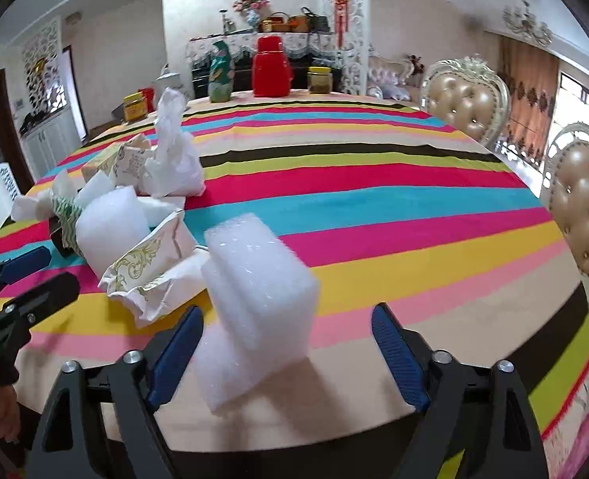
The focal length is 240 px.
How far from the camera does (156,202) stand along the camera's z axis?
22.3 centimetres

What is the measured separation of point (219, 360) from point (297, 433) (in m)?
0.067

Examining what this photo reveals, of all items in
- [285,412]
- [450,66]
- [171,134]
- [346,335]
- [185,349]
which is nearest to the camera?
[185,349]

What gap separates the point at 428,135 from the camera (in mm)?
484

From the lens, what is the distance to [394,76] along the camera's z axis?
2.543m

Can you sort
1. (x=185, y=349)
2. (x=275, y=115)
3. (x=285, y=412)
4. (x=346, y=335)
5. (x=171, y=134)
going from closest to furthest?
(x=185, y=349)
(x=285, y=412)
(x=346, y=335)
(x=171, y=134)
(x=275, y=115)

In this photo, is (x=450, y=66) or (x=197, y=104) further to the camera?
(x=450, y=66)

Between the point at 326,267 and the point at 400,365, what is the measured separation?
0.392ft

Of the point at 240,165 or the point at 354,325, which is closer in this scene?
the point at 354,325

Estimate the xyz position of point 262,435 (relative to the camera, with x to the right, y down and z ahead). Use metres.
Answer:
(-0.017, 0.108, 0.102)

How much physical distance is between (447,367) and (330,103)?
74.7 cm

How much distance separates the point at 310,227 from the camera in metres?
0.231

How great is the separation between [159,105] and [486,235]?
15.45 inches

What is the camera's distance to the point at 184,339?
0.281 feet

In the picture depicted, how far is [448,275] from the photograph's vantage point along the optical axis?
0.185 m

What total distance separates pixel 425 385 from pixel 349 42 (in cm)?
278.7

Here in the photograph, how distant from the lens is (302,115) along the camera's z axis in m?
0.541

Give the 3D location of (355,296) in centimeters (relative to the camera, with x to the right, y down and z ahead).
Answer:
(4.5, 4.2, 17.3)

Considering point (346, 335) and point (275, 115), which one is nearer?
point (346, 335)

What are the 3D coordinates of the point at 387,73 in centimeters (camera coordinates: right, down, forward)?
(123.4, -219.3, 250.4)

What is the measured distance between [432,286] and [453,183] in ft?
0.750

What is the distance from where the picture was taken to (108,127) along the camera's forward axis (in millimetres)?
2768

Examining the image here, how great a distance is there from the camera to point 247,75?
196.2cm
